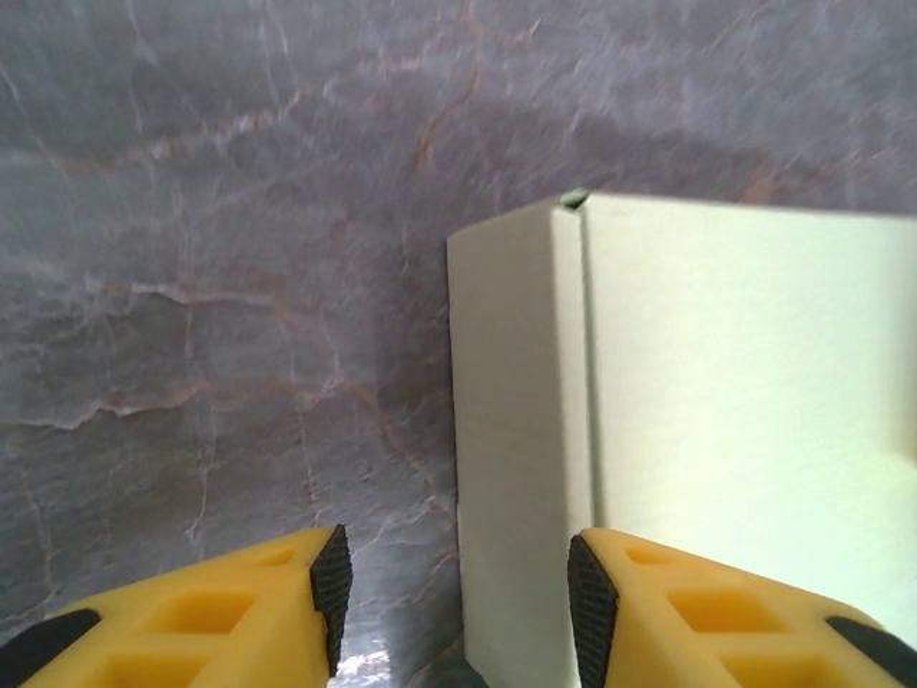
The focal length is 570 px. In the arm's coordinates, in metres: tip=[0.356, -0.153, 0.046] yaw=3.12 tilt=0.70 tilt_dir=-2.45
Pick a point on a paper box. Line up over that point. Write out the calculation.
Paper box: at (685, 376)
Where the gripper would land: (375, 504)
Error right in the image ≈ 0.047 m
Error up in the image ≈ 0.027 m
Image right, in the arm's axes = (cos(yaw), sin(yaw)) = (cos(3.12), sin(3.12)) = (-1.000, 0.022)
Image up, in the arm's axes = (-sin(yaw), cos(yaw)) = (-0.022, -1.000)
Move = error right × image right + error up × image up = 0.047 × (-1.000, 0.022) + 0.027 × (-0.022, -1.000) = (-0.048, -0.026) m
Goal = tip + move = (0.356, -0.153) + (-0.048, -0.026) = (0.308, -0.179) m
Distance to move = √((-0.048)² + (-0.026)²) = 0.055 m
Lined up to begin with (within 0.02 m)? 0.055 ≥ 0.02, so no
